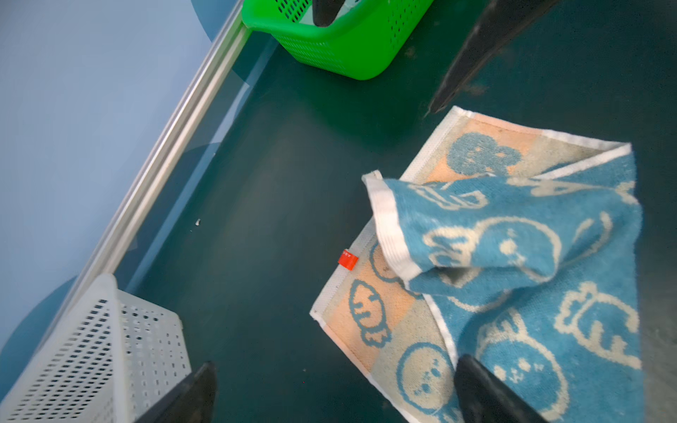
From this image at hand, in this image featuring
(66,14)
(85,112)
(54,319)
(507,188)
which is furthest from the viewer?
(54,319)

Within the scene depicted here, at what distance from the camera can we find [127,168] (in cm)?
37.6

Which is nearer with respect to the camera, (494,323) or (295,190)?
(494,323)

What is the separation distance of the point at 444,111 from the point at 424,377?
24.3 cm

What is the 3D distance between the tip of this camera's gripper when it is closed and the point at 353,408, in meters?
0.156

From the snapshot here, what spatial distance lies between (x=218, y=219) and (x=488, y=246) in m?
0.369

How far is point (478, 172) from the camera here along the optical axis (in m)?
0.221

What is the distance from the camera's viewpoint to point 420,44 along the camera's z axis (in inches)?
11.57

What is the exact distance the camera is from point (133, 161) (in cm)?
37.8

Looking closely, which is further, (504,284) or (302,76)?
(302,76)

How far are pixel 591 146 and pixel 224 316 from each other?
41.0 cm

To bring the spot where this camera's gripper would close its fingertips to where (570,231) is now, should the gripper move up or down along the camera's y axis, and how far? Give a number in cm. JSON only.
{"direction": "up", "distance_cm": 4.9}

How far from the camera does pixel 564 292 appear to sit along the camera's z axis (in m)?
0.157

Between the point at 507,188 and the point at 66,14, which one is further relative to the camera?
the point at 66,14

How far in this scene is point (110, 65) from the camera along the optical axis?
319 millimetres

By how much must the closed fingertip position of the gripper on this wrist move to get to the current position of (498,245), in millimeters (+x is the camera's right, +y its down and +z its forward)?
(107, -40, 59)

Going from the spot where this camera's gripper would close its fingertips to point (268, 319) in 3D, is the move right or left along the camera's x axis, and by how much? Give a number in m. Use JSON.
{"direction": "left", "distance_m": 0.078}

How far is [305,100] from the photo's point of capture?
0.367 m

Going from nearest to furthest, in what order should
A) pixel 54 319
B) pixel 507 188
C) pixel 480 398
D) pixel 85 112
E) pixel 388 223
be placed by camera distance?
pixel 480 398 < pixel 388 223 < pixel 507 188 < pixel 85 112 < pixel 54 319

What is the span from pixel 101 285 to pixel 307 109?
0.344 meters

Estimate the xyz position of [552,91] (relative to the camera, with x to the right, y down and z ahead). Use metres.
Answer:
(0.195, -0.114, 0.211)

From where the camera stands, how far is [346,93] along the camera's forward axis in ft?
1.087

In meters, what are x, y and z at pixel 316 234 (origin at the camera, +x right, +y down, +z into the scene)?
(-0.021, 0.008, 0.285)

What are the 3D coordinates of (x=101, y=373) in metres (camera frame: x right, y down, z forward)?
(-0.349, 0.202, 0.353)

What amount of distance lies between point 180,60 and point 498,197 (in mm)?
468

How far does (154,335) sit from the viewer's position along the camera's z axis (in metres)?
0.291

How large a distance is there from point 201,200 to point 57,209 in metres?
0.181
